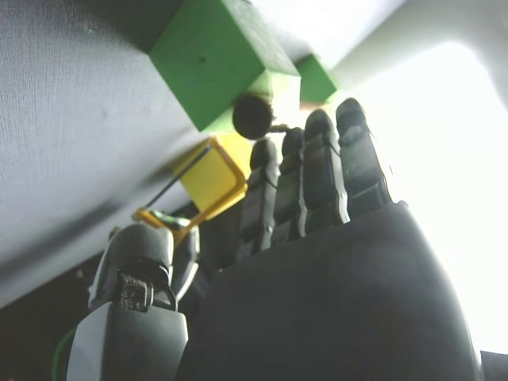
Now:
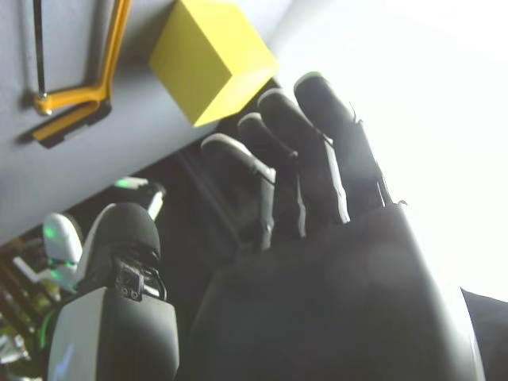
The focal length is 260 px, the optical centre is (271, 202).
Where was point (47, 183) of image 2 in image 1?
[54, 259]
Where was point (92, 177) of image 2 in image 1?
[88, 249]
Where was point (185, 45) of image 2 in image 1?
[217, 163]
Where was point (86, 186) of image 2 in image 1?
[77, 257]
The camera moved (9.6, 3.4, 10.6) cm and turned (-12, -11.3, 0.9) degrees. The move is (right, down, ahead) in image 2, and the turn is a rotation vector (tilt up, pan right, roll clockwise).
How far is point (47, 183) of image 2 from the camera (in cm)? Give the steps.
In image 1: (54, 259)
Lens distortion: small
With the camera's turn undone = (54, 259) rotated by (12, 11.3, -0.9) degrees = (133, 202)
Disparity in x = 133 - 47 = 86 px
Pixels from centre = 133 - 271 = -138 px
Depth = (focal length · move right - pixels from centre · move ahead) / disparity = (260 · 9.6 - (-138) · 10.6) / 86 = (2496 - (-1462.8)) / 86 = 3958.8 / 86 = 46.0 cm
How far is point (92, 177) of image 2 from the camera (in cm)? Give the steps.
In image 1: (88, 249)
Lens distortion: small
With the camera's turn undone = (88, 249) rotated by (12, 11.3, -0.9) degrees = (158, 194)
Disparity in x = 158 - 92 = 66 px
Pixels from centre = 158 - 271 = -113 px
Depth = (focal length · move right - pixels from centre · move ahead) / disparity = (260 · 9.6 - (-113) · 10.6) / 66 = (2496 - (-1197.8)) / 66 = 3693.8 / 66 = 56.0 cm
